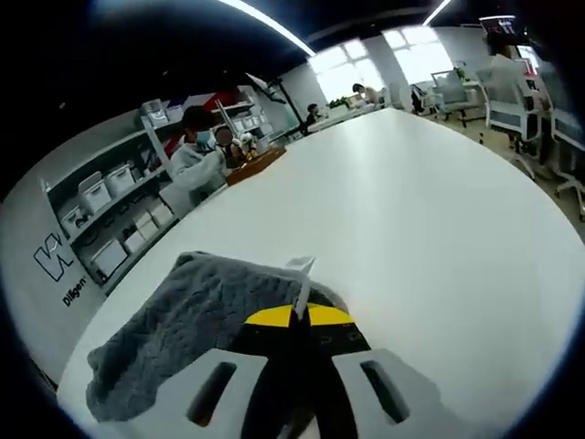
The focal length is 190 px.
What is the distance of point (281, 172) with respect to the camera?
635 millimetres

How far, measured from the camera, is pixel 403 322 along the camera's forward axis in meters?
0.10

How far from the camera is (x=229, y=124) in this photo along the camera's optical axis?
297.4 cm

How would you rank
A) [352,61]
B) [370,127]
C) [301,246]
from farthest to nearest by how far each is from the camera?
[352,61] > [370,127] > [301,246]

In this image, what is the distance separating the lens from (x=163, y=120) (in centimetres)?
186.8

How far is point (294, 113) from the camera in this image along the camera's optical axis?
1.68m

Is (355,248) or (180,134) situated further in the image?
(180,134)

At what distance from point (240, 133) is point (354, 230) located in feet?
11.84

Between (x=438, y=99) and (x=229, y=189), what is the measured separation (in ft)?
14.58

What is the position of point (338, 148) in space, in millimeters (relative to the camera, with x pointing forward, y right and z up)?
(572, 134, 223)

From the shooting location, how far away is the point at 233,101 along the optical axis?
12.851 feet

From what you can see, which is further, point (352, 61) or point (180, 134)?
point (352, 61)

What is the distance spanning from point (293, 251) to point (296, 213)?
0.10 m

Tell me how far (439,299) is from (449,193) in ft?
0.44

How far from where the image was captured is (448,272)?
0.337 ft

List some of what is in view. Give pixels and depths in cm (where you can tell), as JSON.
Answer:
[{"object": "white table", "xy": [420, 211], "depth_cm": 16.9}, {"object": "grey quilted towel", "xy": [173, 320], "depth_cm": 16.4}, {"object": "white label", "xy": [304, 291]}]

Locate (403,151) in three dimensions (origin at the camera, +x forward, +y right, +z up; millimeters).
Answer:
(321, 210, 134)

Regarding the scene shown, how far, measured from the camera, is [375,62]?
3637mm
